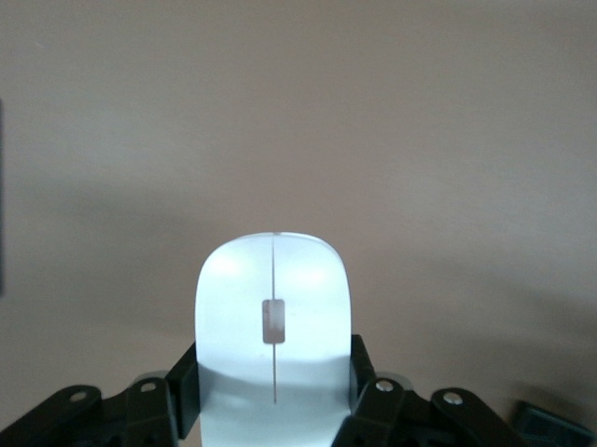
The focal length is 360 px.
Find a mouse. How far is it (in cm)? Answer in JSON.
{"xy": [272, 304], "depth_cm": 13.4}
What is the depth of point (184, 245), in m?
0.365
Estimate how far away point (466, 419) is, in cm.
9.7
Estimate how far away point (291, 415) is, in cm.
13.8
